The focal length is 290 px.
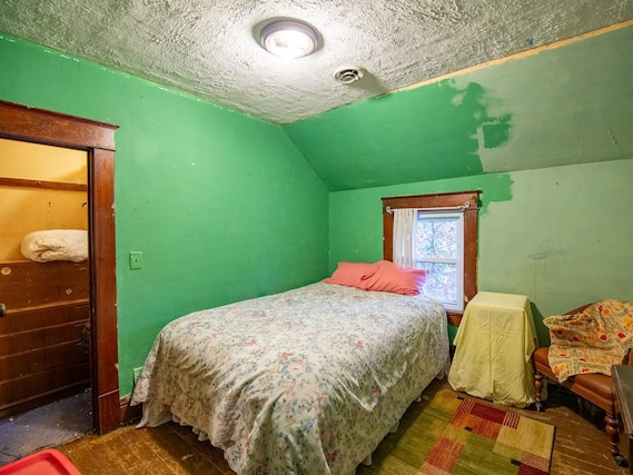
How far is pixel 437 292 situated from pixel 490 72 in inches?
78.7

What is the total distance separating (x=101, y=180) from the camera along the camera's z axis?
1989mm

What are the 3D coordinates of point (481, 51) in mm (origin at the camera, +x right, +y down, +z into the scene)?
(1005, -1129, 1745)

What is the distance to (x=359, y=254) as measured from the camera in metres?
3.53

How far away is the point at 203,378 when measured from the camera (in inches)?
65.2

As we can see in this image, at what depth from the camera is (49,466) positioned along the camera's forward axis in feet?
3.79

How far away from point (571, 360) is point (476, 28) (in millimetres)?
2100

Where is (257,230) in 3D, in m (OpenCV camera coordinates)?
(-0.57, -0.07, 2.92)

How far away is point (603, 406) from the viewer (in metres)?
1.63

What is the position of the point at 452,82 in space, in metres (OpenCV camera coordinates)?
(0.98, -1.11, 2.07)

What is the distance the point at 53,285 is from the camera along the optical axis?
99.2 inches

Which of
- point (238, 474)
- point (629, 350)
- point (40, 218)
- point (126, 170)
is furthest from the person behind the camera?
point (40, 218)

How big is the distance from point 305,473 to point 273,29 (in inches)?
81.5

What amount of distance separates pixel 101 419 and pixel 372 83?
2.95 meters

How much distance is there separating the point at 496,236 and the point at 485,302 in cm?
66

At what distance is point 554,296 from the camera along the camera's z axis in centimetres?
236

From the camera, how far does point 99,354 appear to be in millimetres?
1999

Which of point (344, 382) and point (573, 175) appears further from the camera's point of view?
point (573, 175)

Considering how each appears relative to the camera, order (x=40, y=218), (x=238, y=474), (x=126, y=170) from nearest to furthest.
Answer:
(x=238, y=474), (x=126, y=170), (x=40, y=218)

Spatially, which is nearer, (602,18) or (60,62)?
(602,18)

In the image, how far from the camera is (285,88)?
7.39 ft

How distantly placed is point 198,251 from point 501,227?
265cm
